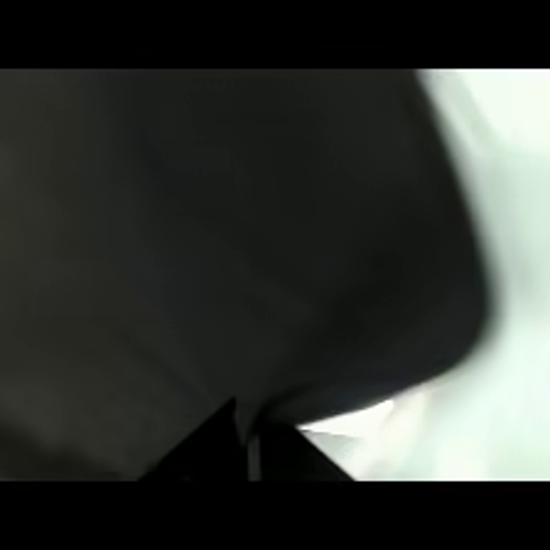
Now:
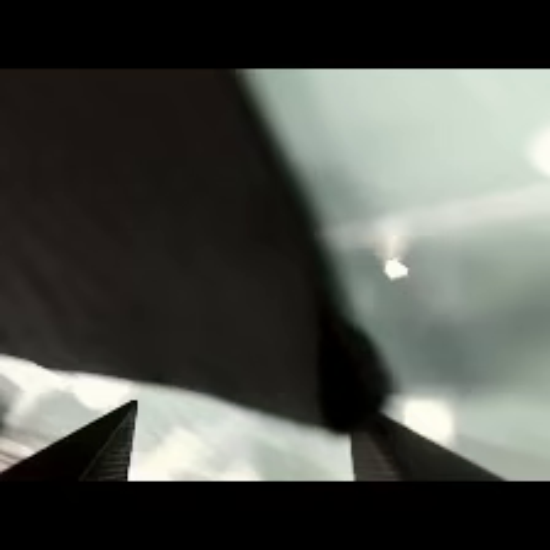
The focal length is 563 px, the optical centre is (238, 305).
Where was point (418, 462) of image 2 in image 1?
on the gripper
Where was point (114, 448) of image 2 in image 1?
on the gripper
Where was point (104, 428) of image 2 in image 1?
on the gripper
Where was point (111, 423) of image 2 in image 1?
on the gripper
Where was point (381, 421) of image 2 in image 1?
on the gripper
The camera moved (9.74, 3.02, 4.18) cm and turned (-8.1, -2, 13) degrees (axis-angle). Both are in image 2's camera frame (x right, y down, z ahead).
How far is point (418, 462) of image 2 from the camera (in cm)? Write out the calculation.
In image 1: it moves with the camera, so can't triangulate
Depth ~ 14.2 cm
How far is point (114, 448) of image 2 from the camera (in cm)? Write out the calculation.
In image 1: it moves with the camera, so can't triangulate
Depth ~ 16.4 cm
